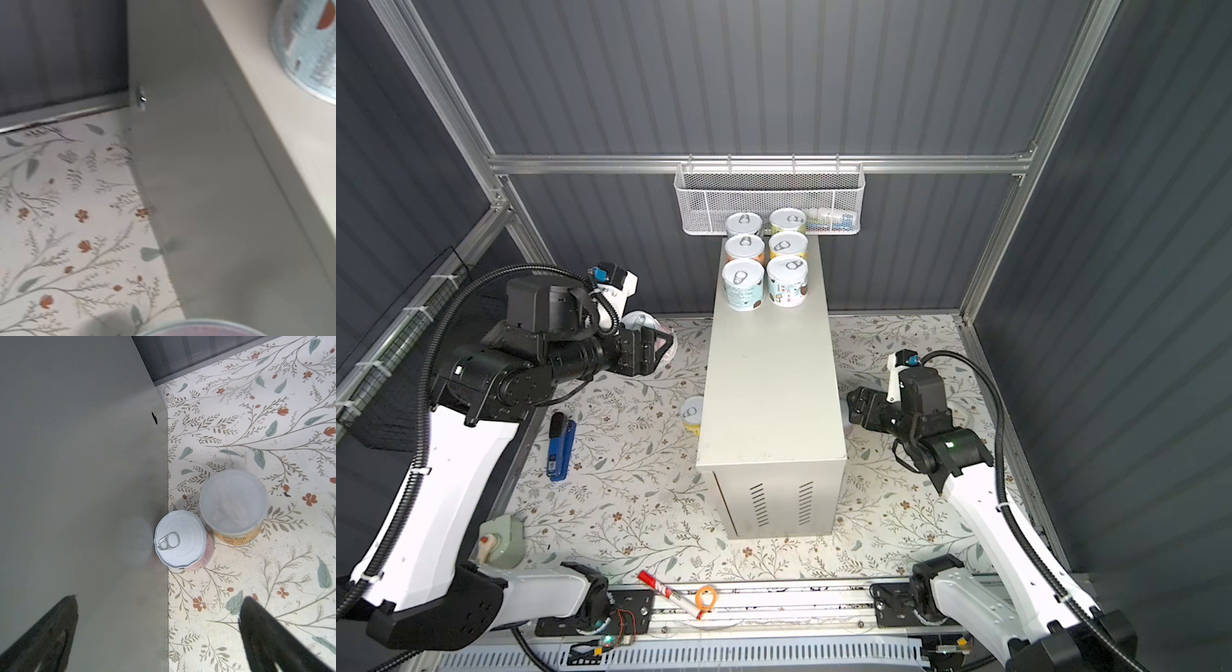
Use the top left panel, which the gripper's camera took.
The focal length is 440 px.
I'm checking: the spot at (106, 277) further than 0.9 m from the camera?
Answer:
No.
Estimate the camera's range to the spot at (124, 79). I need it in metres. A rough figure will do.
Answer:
0.69 m, roughly.
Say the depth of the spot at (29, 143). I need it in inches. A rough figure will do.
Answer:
Close to 24 in.
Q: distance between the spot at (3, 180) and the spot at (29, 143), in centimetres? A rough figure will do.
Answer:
~6 cm
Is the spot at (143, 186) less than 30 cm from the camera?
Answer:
No.
